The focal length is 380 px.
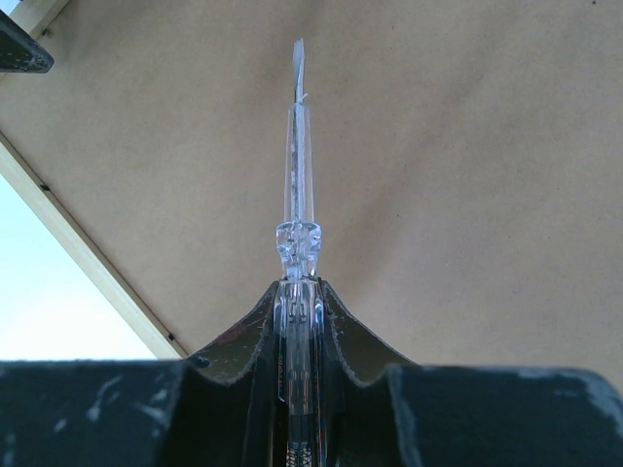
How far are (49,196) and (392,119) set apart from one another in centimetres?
22.2

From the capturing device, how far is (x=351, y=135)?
0.22 m

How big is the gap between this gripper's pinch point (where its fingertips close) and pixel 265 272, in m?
0.10

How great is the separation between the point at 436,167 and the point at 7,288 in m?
0.31

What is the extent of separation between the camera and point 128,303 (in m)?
0.25

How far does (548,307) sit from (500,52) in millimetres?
147

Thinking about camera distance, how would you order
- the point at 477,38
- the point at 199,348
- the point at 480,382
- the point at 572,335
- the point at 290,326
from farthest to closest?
1. the point at 199,348
2. the point at 572,335
3. the point at 477,38
4. the point at 290,326
5. the point at 480,382

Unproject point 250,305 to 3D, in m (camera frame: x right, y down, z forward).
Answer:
(-0.039, 0.044, 0.247)

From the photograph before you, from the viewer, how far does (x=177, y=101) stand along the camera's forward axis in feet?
0.74

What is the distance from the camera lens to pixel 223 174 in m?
0.23

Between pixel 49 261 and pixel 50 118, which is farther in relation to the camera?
pixel 49 261

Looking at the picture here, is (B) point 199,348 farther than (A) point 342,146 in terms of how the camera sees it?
Yes

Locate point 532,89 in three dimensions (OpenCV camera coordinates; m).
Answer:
(0.117, -0.078, 0.200)

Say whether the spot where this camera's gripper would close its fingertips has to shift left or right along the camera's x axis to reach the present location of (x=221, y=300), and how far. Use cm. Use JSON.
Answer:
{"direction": "left", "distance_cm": 5.5}

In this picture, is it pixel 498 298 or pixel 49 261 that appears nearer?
pixel 498 298

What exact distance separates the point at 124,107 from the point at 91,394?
238 millimetres

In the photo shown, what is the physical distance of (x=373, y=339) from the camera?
3.60 inches

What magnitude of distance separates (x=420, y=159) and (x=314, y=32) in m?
0.09

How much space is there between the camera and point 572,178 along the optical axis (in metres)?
0.21

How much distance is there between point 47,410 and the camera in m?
0.03

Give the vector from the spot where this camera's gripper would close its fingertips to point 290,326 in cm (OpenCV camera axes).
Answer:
(-0.2, 0.3, -4.9)

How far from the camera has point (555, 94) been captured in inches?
7.84

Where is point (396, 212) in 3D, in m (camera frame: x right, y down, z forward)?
(0.050, -0.014, 0.222)

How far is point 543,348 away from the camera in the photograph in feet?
0.75

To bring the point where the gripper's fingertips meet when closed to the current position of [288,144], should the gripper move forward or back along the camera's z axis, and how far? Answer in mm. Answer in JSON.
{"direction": "forward", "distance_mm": 68}

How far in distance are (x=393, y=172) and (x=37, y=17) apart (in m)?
0.23

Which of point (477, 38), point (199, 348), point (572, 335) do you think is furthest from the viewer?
point (199, 348)
